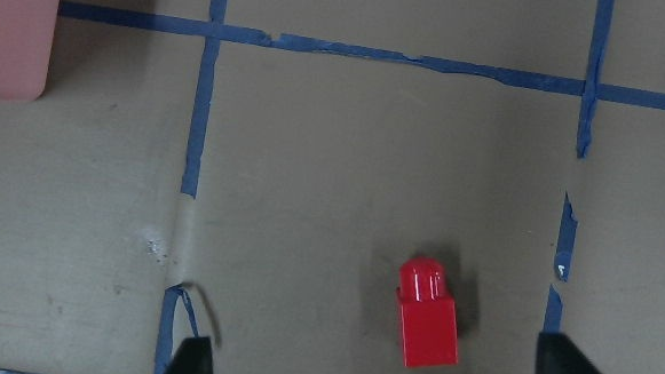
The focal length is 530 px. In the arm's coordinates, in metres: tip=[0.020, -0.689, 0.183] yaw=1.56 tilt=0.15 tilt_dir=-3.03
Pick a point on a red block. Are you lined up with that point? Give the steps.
Red block: pixel (427, 321)
Going straight down, the gripper lands at: (357, 257)
Gap right in the picture ≈ 0.038 m
Gap up in the picture ≈ -0.033 m
Picture right, in the arm's axes = (cos(yaw), sin(yaw)) = (cos(1.56), sin(1.56)) = (0.011, 1.000)
Picture up, in the arm's axes = (-sin(yaw), cos(yaw)) = (-1.000, 0.011)
Move = gap right × picture right + gap up × picture up = 0.038 × (0.011, 1.000) + (-0.033) × (-1.000, 0.011) = (0.033, 0.038) m
Goal = tip + move = (0.020, -0.689) + (0.033, 0.038) = (0.053, -0.651) m
Length of the move = √(0.033² + 0.038²) = 0.050 m
Lined up (within 0.02 m)? 0.050 ≥ 0.02, so no
